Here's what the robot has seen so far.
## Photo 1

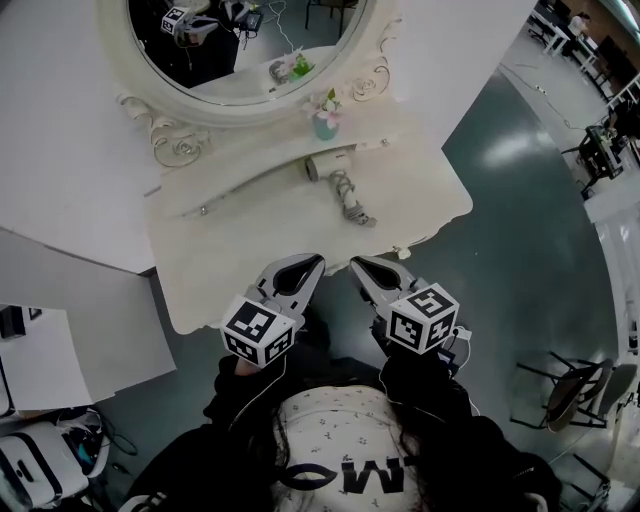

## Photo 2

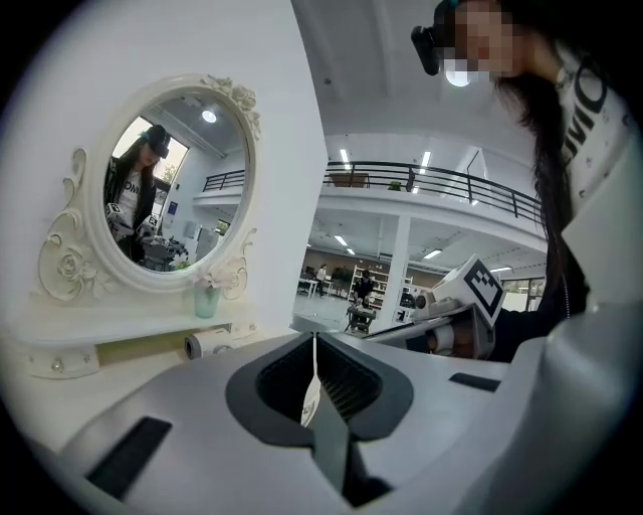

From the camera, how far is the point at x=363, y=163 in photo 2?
3.18 metres
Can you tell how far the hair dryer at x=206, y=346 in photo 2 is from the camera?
0.29 metres
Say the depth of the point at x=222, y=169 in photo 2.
4.23 metres
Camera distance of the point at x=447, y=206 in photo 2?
2.22 metres
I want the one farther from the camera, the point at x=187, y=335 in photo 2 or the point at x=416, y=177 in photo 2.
the point at x=416, y=177 in photo 2
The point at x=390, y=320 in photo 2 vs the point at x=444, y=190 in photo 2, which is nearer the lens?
the point at x=390, y=320 in photo 2
